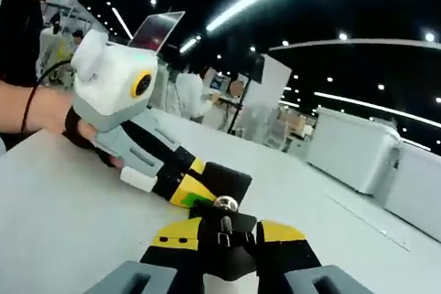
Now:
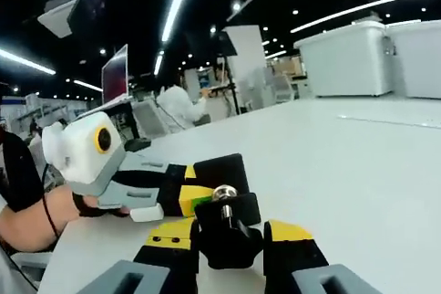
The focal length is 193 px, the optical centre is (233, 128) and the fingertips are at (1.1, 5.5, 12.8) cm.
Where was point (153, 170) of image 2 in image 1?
[163, 142]
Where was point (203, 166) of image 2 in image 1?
[216, 169]
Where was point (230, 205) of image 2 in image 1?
[231, 219]
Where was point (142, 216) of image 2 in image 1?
[132, 179]
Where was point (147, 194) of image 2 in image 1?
[150, 161]
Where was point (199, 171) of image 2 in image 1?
[210, 171]
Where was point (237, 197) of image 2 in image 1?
[236, 213]
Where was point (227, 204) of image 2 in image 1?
[228, 215]
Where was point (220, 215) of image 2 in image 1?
[221, 224]
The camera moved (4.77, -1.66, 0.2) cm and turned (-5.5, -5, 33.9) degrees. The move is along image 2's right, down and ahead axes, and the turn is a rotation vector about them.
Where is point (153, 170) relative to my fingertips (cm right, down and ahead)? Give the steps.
Same point in image 1: (163, 142)
Lens distortion: too large to triangulate
Depth by eye ≈ 19.3 cm
Right of the camera ≈ -8.7 cm
Down from the camera ≈ 4.6 cm
From the fingertips = (right, down, depth) - fingertips = (-8.7, 4.6, 19.3) - (1.1, 5.5, 12.8) = (-9.8, -0.9, 6.5) cm
Between the fingers? no
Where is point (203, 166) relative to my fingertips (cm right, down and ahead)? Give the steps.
Same point in image 1: (216, 169)
Lens distortion: small
Corrected for the turn = (216, 169) rotated by (5.5, 5, -33.9) degrees = (252, 149)
Shift in x = 252 - 203 = 49 px
Pixels from centre = 252 - 233 = 19 px
Depth = (focal length * move right - pixels from centre * move ahead) / shift = (193 * 4.77 - 19 * 0.2) / 49 = (920.61 - 3.8) / 49 = 916.81 / 49 = 18.7 cm
Right of the camera ≈ -3.0 cm
Down from the camera ≈ 3.8 cm
From the fingertips = (right, down, depth) - fingertips = (-3.0, 3.8, 18.7) - (1.1, 5.5, 12.8) = (-4.1, -1.7, 5.9) cm
Between the fingers? no
